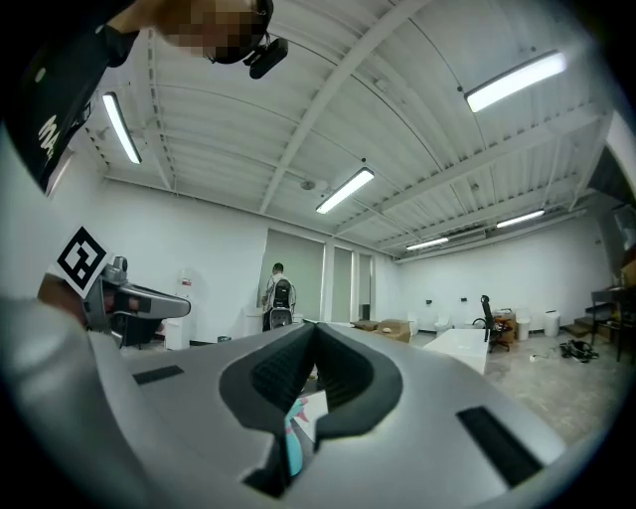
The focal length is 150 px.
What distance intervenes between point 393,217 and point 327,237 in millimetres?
1715

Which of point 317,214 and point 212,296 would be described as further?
point 317,214

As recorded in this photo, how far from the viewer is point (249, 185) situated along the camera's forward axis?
2.363 metres

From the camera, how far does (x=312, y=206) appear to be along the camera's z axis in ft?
9.657

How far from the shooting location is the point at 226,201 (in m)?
2.550

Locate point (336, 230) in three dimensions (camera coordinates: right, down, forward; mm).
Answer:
(424, -547, 3756)

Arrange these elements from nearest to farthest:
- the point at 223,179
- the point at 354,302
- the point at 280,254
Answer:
the point at 223,179 → the point at 280,254 → the point at 354,302

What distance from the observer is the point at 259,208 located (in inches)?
113.50

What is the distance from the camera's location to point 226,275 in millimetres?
2468

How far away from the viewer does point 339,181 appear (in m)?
2.206

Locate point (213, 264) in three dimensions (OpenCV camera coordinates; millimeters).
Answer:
(-1938, 242, 2387)

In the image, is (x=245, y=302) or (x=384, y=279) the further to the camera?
(x=384, y=279)

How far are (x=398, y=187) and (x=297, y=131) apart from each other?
176.3 centimetres

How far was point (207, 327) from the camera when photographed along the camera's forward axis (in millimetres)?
2079

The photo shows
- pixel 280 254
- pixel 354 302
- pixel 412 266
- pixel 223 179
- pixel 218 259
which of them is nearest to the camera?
pixel 223 179

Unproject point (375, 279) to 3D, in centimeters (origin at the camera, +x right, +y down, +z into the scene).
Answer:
(172.5, 87.8, 445.7)

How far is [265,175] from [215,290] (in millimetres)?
2159

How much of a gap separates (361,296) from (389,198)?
2892mm

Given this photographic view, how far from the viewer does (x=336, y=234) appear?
372.2 cm

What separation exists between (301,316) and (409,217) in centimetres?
305.6

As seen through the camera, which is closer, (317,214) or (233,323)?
(233,323)

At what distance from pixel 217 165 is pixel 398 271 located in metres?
5.666

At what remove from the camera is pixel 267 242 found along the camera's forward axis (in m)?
3.117
